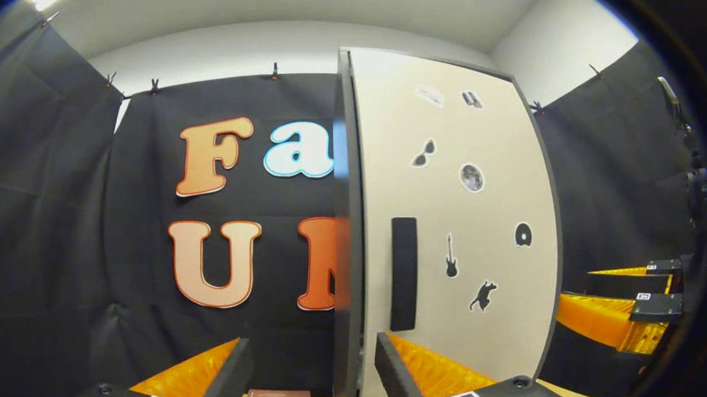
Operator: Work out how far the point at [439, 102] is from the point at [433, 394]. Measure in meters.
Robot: 0.420 m
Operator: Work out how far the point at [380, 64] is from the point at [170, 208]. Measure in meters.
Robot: 0.777 m
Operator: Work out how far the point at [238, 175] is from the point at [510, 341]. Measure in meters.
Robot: 0.864 m
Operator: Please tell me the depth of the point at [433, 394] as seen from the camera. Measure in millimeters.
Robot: 72 mm
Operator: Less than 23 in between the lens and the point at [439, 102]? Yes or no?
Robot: Yes
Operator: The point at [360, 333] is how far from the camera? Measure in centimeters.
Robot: 30.4 cm
